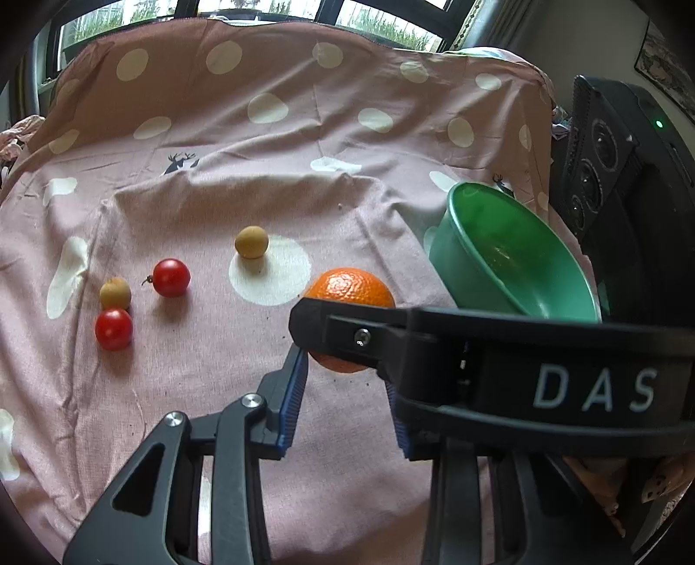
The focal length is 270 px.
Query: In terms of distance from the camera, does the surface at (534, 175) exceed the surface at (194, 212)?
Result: yes
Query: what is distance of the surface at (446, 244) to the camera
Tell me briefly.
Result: The depth of the surface at (446, 244) is 0.207 meters.
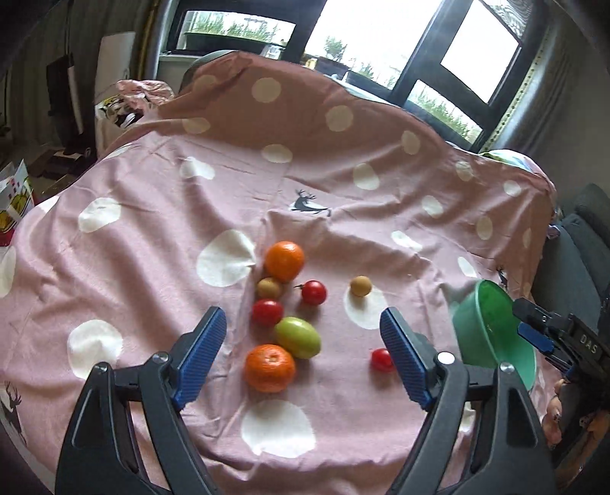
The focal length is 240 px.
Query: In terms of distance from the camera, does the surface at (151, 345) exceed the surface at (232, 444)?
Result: yes
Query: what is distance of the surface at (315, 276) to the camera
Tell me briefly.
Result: The depth of the surface at (315, 276) is 0.291 meters.
